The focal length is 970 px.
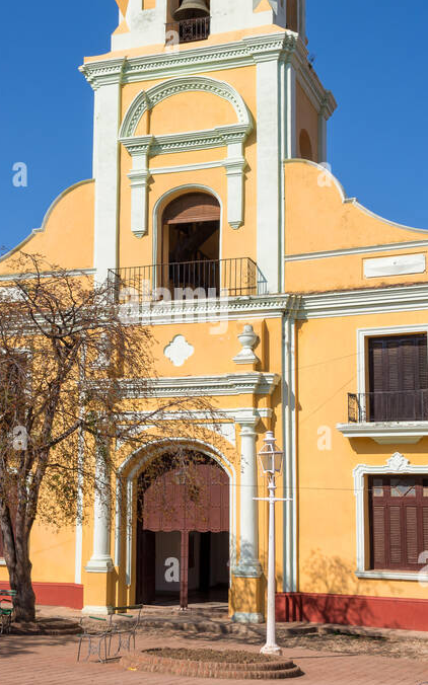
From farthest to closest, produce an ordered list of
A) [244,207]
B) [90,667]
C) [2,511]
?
[244,207]
[2,511]
[90,667]

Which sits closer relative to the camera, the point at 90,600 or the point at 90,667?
the point at 90,667

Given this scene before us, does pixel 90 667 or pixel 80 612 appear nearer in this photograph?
pixel 90 667

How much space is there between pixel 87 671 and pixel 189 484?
7059mm

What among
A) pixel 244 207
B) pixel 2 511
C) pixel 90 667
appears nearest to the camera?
pixel 90 667

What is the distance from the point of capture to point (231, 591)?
19955 mm

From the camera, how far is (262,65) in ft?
71.2

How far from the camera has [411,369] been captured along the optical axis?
64.9 feet

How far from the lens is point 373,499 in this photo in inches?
776

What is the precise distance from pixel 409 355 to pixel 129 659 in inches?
353

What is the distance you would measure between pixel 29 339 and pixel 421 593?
29.4 feet

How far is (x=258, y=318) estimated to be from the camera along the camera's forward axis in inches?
817

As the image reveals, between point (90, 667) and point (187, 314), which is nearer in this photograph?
point (90, 667)

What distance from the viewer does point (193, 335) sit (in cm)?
2103

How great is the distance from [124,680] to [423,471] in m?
8.61

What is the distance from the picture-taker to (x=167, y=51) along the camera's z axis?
22.5 meters

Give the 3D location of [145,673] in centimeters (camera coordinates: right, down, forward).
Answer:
(-94, 456, 1330)

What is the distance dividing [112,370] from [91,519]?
425cm

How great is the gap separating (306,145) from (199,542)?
11.2 metres

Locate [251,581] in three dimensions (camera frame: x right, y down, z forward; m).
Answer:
(0.75, 4.84, 19.68)

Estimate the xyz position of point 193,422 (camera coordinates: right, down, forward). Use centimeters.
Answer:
(-44, 167, 2029)

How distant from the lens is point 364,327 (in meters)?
20.1

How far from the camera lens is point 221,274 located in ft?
70.6
